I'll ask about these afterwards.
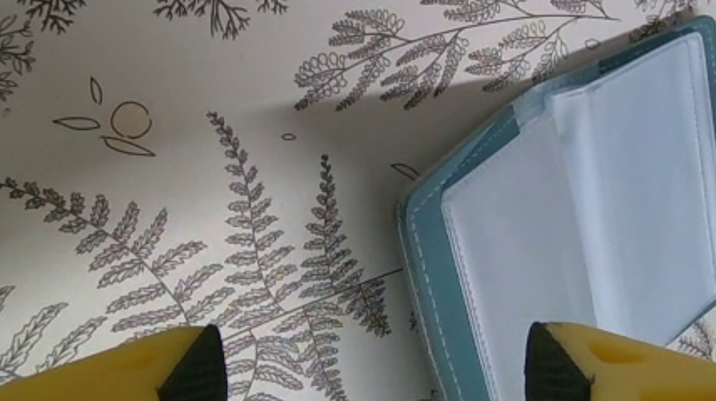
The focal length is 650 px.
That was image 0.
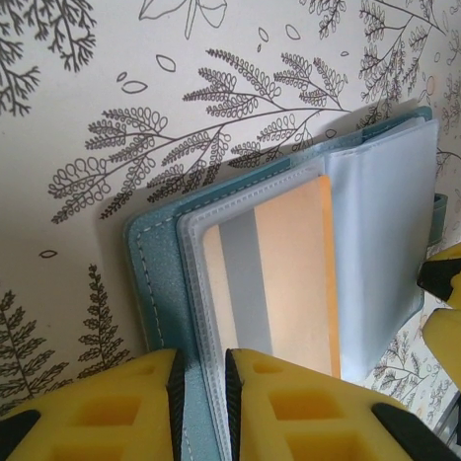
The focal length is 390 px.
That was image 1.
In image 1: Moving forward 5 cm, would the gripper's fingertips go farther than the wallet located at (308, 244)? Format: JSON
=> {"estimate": true}
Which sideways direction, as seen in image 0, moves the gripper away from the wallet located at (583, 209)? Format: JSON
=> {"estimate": "left"}
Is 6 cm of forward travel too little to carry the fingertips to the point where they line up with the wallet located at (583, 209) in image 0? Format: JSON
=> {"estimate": true}
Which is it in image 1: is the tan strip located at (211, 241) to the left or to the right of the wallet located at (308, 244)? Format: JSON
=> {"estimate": "left"}
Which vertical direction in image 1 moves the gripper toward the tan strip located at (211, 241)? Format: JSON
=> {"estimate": "up"}
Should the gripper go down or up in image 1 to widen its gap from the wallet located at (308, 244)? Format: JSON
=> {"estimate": "down"}
